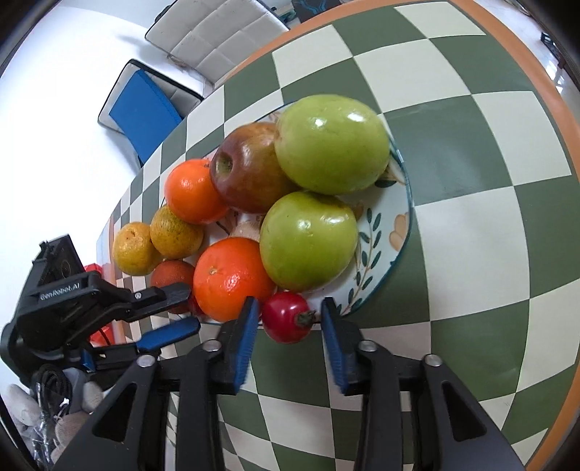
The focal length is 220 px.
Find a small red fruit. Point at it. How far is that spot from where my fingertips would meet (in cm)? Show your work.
Where the fingertips would meet: pixel (289, 306), depth ≈ 12.9 cm
Small red fruit: pixel (286, 317), depth ≈ 11.8 cm
Ahead = object depth − fingertip depth = 11.8 − 12.9 = -1.1 cm
Right of the fingertips ≈ -0.2 cm
Down from the fingertips ≈ 0.3 cm
Distance = √(ahead² + right² + down²) = √((-1.1)² + (-0.2)² + 0.3²) = 1.2 cm
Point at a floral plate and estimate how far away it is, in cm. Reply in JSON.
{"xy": [384, 250], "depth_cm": 11.6}
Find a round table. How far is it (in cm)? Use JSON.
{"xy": [471, 236], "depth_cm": 10.4}
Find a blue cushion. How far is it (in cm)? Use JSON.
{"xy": [145, 109], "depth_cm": 63.7}
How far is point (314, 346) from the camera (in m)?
0.161
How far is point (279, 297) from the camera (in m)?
0.124
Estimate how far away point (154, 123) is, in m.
0.687
